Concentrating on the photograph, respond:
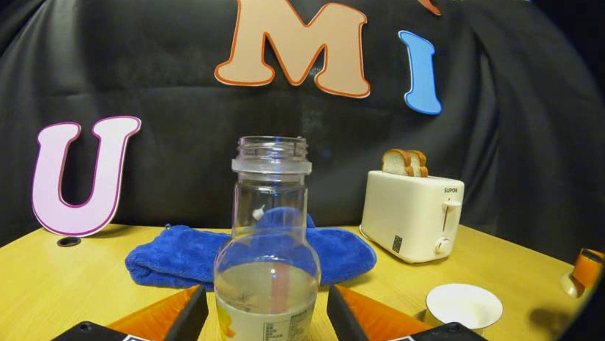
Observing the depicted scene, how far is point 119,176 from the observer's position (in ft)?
1.194

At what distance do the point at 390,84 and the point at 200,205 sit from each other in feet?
1.873

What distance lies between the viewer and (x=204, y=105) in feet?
1.432

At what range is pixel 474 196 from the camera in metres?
0.641

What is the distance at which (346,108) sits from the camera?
1.742 ft

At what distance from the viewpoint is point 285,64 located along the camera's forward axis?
0.468 metres

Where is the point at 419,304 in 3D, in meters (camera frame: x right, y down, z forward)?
(0.149, 0.175, 0.214)

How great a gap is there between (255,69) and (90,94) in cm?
38.9

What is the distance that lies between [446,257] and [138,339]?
1.621 ft

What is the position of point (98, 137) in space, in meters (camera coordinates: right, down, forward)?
(-0.432, -0.095, 0.361)

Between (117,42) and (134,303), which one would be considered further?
(117,42)

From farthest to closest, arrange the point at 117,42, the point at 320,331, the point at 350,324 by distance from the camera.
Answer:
the point at 117,42
the point at 320,331
the point at 350,324

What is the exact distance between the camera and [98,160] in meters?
0.352

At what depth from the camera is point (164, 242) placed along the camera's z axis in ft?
0.967

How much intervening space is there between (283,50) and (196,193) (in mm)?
404

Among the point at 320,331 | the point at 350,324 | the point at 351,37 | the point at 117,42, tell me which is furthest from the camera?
the point at 351,37

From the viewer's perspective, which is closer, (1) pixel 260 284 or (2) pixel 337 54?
(1) pixel 260 284

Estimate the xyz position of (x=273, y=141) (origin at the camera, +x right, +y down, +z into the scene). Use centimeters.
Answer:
(-1.2, -1.4, 9.8)

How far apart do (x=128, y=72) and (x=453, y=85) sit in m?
0.858

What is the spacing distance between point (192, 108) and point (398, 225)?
471mm

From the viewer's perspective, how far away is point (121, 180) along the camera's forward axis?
367 mm

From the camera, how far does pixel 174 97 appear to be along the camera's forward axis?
41.3cm

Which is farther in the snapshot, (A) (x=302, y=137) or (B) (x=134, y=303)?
(A) (x=302, y=137)
